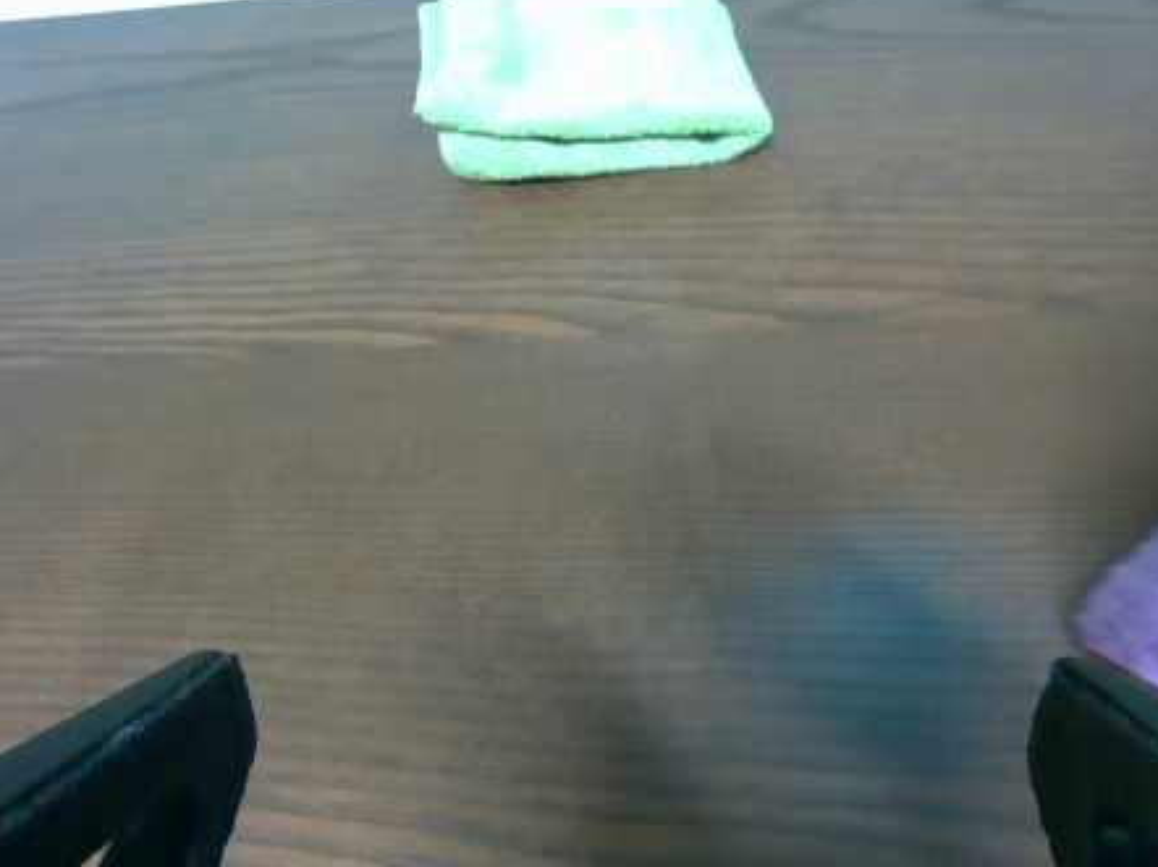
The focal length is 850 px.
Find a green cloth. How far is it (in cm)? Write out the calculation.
Position in the image: (582, 82)
Edge pixels: (418, 88), (745, 64)
Apparent size = √((745 - 418)² + (88 - 64)²) = 328 px
Real size ≈ 14.7 cm
Distance = focal length · real size / apparent size = 850 · 14.7 / 328 = 38.1 cm
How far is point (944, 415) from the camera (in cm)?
27.5
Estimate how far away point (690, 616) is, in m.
0.24
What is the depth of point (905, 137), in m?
0.38
